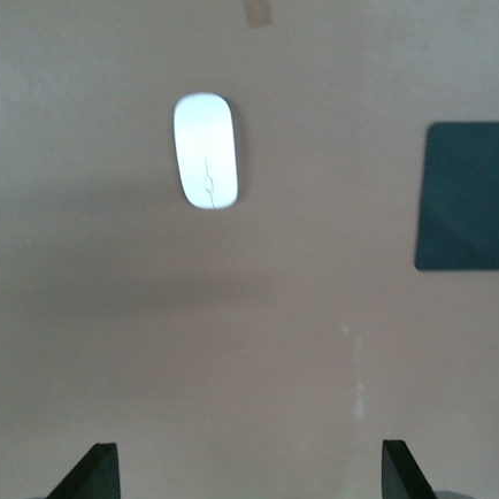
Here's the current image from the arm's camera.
The three-part move needed to put the fingertips on the mouse at (204, 121) is 6.6 cm to the left, 19.6 cm up and 29.6 cm forward.
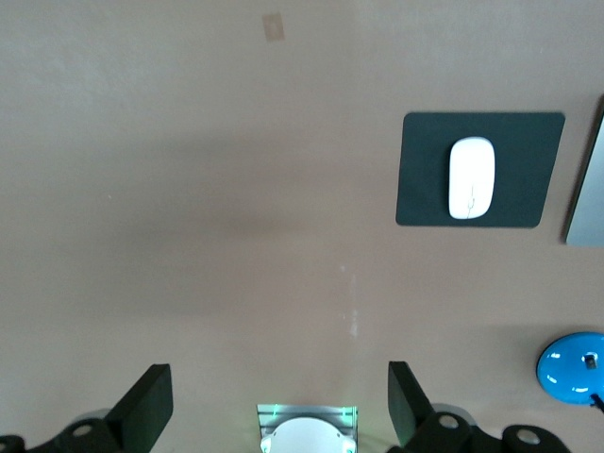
The three-part move needed to put the fingertips on the white mouse is 23.1 cm to the right, 13.6 cm up and 32.8 cm forward.
